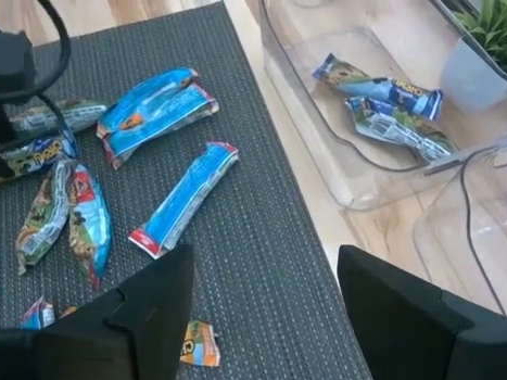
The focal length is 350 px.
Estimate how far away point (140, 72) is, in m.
0.435
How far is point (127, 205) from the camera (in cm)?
36.3
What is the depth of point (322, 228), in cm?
34.4
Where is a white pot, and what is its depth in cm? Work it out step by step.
Pixel: (474, 86)
Edge pixels: (446, 65), (503, 100)
Apparent span = sqrt((503 - 446)^2 + (100 - 65)^2) = 67 px
Real span ≈ 6.6 cm
Distance = focal length * real span / apparent span = 350 * 6.6 / 67 = 34.5 cm
